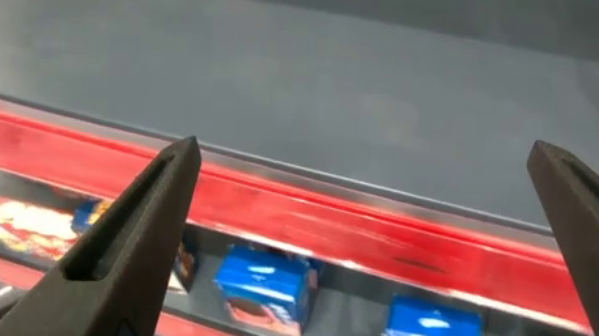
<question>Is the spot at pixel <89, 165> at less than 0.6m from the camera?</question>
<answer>Yes</answer>
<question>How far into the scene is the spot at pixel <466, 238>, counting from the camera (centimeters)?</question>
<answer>20.3cm</answer>
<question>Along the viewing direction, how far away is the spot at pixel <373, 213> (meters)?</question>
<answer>0.214m</answer>
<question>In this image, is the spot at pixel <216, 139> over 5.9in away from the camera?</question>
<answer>Yes</answer>
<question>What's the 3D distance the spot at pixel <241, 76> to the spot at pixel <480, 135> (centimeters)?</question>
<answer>14.1cm</answer>
